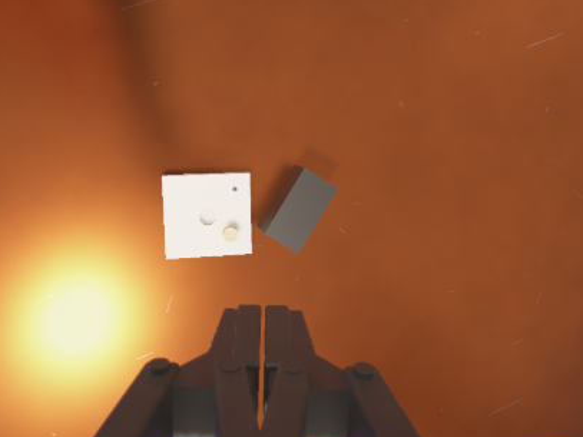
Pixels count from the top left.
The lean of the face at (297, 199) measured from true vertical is 89 degrees.
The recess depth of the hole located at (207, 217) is 0.2 in.
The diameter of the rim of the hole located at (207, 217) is 0.6 in.
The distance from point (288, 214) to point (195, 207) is 3.2 in.
